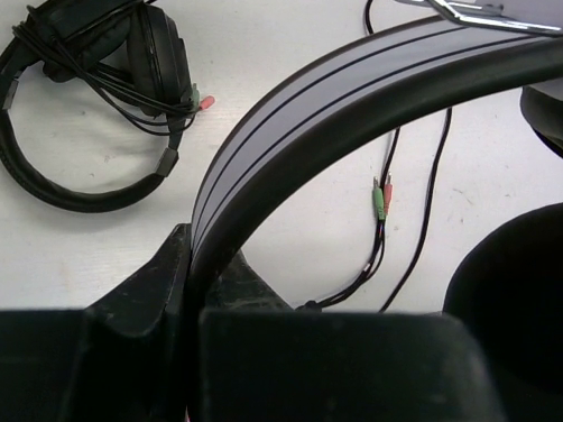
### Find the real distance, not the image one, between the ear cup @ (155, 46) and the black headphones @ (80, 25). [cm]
6 centimeters

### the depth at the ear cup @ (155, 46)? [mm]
338 millimeters

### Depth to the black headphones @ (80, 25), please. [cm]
32 centimeters

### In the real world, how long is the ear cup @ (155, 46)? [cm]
8 centimeters

